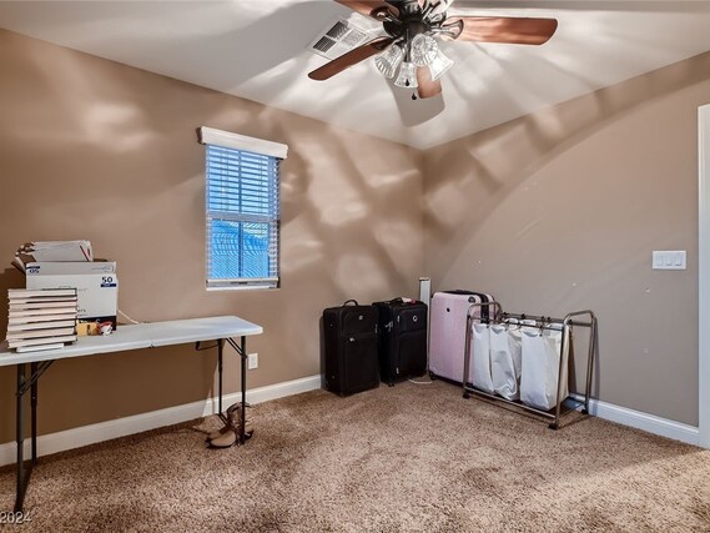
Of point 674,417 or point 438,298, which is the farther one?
point 438,298

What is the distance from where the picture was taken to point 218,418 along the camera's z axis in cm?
272

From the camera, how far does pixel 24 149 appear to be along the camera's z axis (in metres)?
2.17

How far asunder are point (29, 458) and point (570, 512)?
287 cm

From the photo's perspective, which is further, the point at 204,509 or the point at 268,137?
the point at 268,137

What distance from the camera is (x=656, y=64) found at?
236cm

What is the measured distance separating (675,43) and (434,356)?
2.83 meters

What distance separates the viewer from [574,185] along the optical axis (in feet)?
9.31

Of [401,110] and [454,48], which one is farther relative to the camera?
[401,110]

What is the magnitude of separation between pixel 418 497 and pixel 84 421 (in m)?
2.07

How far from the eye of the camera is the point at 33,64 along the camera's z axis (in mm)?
2188

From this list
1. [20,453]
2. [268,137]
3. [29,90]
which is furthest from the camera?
[268,137]

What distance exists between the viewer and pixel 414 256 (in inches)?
162

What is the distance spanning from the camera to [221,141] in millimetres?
2800

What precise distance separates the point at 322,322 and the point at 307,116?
1.84m

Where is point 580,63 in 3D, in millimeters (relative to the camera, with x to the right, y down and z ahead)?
(1461, -1314, 2364)

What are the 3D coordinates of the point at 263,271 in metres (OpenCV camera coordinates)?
(-0.77, 0.04, 3.13)

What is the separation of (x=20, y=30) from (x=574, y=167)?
3719 mm

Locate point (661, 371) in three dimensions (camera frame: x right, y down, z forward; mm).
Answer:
(2023, 691, 2400)

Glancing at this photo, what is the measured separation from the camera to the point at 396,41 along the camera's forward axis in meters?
1.76

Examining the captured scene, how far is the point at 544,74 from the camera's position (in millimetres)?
2513

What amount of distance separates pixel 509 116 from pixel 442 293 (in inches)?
66.3

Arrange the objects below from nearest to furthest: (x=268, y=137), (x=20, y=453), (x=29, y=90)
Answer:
(x=20, y=453) → (x=29, y=90) → (x=268, y=137)
